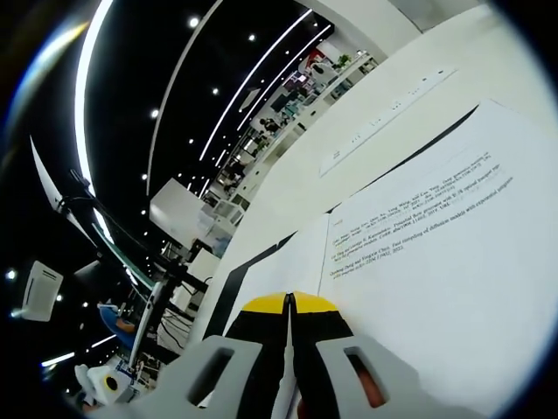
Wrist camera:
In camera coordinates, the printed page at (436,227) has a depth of 7.6 centimeters.
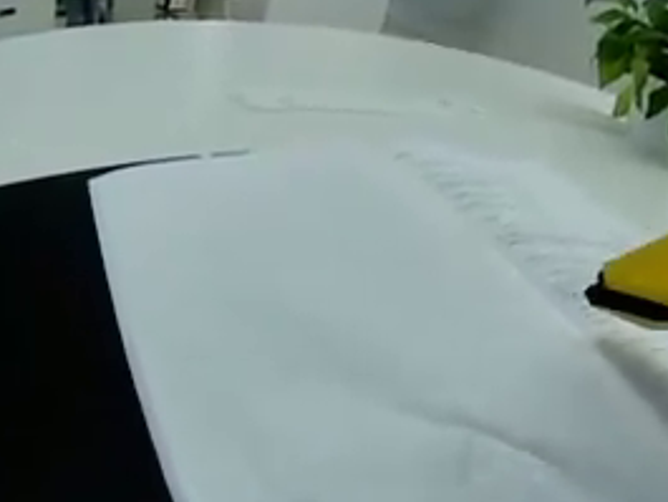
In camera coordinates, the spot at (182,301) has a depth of 20.5 centimeters.
